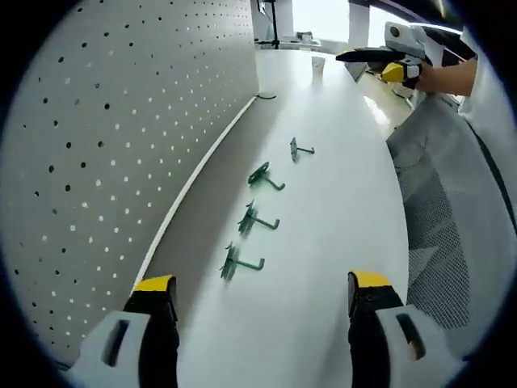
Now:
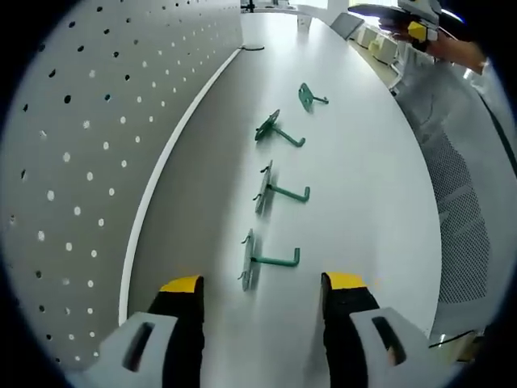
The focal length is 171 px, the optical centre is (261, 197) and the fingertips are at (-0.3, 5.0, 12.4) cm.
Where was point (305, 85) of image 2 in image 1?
[294, 139]
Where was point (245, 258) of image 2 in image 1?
[226, 258]
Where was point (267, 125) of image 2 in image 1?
[258, 173]
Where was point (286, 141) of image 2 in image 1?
[270, 185]
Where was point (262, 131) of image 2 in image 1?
[254, 177]
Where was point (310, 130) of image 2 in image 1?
[292, 177]
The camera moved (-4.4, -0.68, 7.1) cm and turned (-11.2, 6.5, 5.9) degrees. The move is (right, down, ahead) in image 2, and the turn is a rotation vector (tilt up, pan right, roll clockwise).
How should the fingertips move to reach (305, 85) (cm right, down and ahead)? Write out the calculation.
Match in image 1: (294, 139)
Lens distortion: too large to triangulate
Depth ~ 18.6 cm
Right of the camera ~ 5.9 cm
Down from the camera ~ -14.9 cm
Offset = (right, down, depth) - fingertips = (5.9, -14.9, 18.6) - (-0.3, 5.0, 12.4) = (6.2, -19.9, 6.2) cm
Between the fingers? no
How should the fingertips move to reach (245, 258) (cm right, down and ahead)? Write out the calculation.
Match in image 1: (226, 258)
Lens distortion: small
With the camera's turn undone = (226, 258) rotated by (11.2, -6.5, -5.9) degrees = (212, 228)
Shift in x = 212 - 245 = -33 px
Pixels from centre = 212 - 261 = -49 px
Depth = (focal length * move right - pixels from centre * move ahead) / shift = (171 * (-4.4) - (-49) * 7.1) / (-33) = (-752.4 - (-347.9)) / (-33) = -404.5 / (-33) = 12.3 cm
Right of the camera ~ -1.2 cm
Down from the camera ~ 4.6 cm
Offset = (right, down, depth) - fingertips = (-1.2, 4.6, 12.3) - (-0.3, 5.0, 12.4) = (-0.9, -0.4, -0.1) cm
Between the fingers? yes
